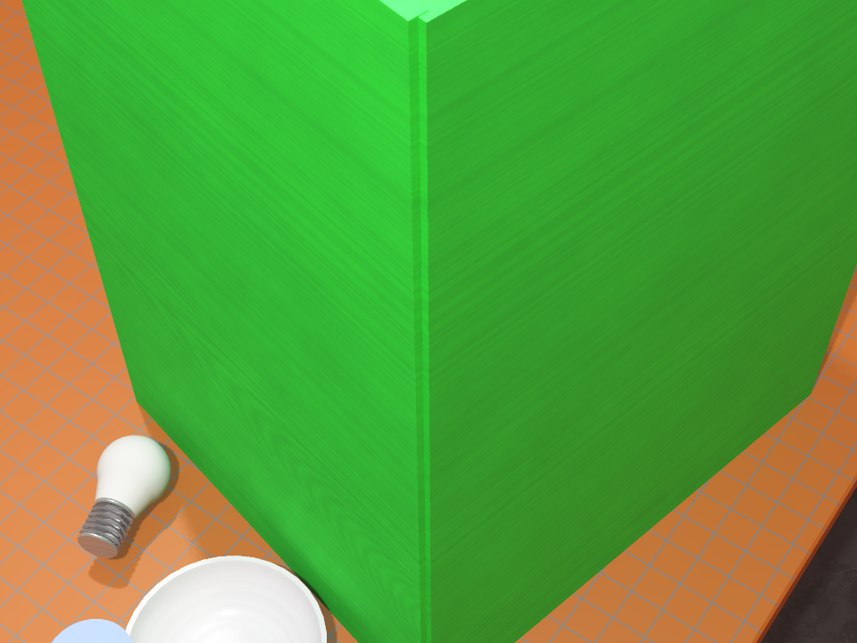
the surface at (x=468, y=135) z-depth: 0.445 m
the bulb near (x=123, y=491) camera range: 0.812 m
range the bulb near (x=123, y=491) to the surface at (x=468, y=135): 0.445 m
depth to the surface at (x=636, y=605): 0.803 m
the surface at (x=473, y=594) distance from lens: 0.697 m
